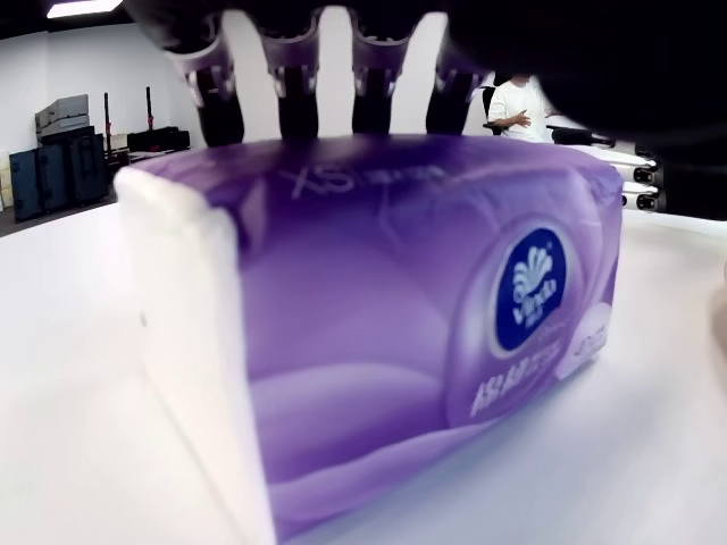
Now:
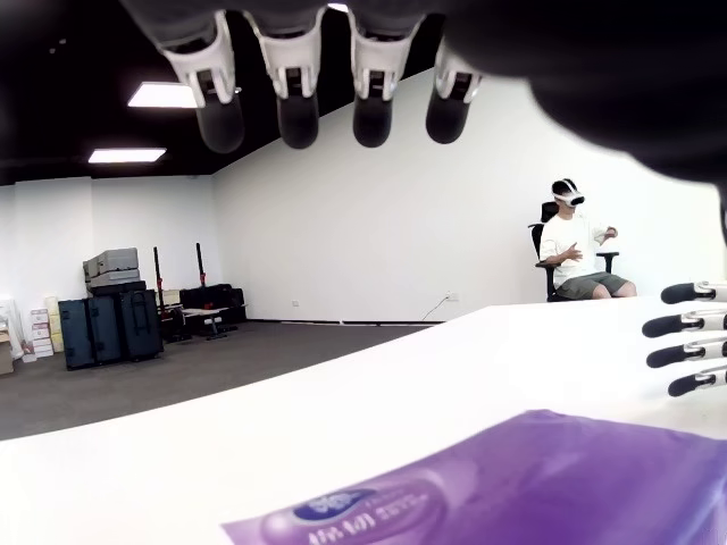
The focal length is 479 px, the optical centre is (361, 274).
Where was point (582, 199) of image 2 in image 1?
hidden
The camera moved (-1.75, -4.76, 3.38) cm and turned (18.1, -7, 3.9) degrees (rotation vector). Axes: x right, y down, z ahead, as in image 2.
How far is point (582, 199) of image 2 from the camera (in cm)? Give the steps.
In image 1: hidden, so can't triangulate
Depth by eye ≈ 306.0 cm
